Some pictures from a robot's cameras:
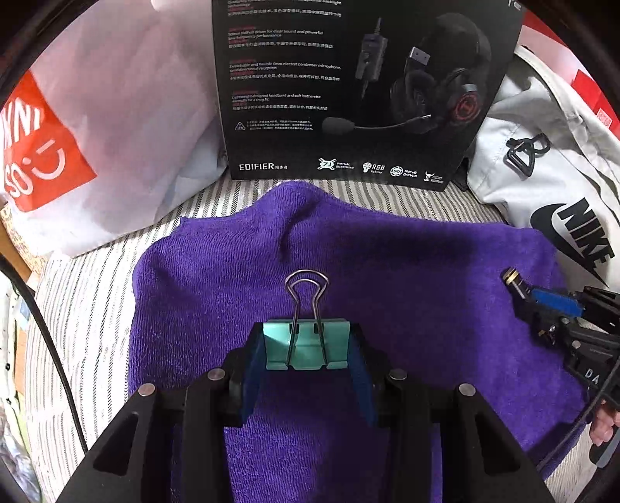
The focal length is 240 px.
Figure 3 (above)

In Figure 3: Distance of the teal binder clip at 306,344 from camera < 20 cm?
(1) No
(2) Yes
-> (2) Yes
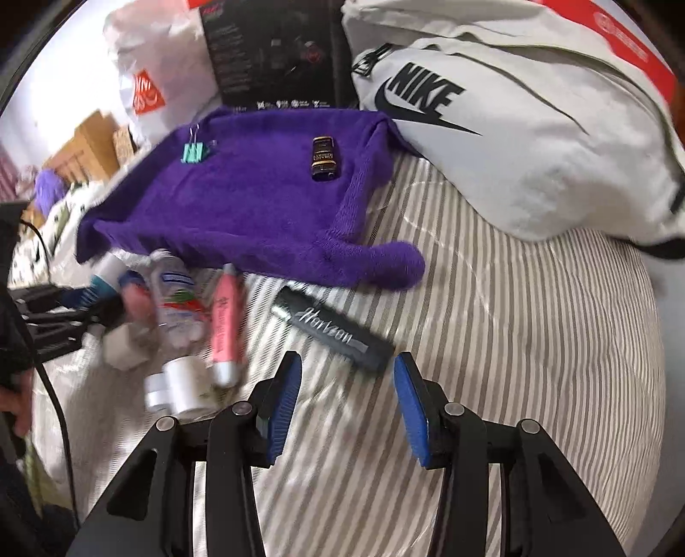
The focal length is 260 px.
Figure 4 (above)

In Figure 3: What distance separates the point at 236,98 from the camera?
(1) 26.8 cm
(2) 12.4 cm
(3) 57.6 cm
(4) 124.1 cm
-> (2) 12.4 cm
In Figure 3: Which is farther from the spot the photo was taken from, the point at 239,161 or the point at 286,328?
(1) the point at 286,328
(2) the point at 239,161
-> (2) the point at 239,161
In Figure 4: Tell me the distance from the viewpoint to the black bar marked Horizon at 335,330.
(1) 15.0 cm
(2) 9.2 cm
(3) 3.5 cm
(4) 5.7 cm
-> (1) 15.0 cm
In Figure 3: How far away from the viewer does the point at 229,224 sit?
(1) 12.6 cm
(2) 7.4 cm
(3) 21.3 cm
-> (1) 12.6 cm
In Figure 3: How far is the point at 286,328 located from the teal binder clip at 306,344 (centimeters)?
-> 1.3 cm
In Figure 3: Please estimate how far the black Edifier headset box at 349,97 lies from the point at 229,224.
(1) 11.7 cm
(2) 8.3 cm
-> (1) 11.7 cm
